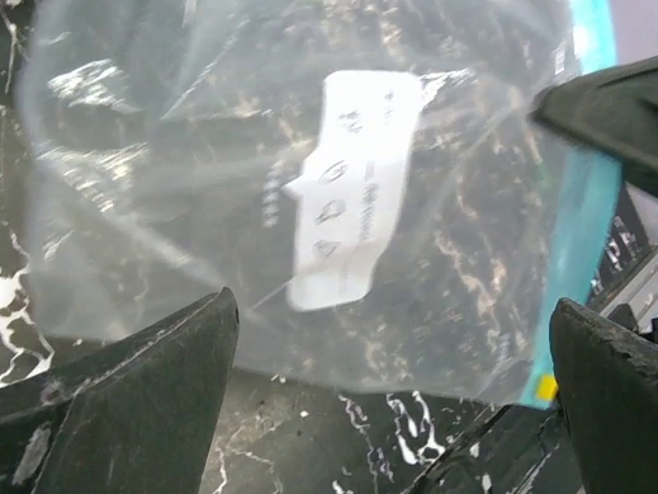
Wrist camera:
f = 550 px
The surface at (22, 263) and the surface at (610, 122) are three hundred four millimetres apart.
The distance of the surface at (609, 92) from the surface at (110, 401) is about one hundred eighty-three millimetres.
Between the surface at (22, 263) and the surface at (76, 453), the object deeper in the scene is the surface at (22, 263).
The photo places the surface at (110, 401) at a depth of ninety-two millimetres.
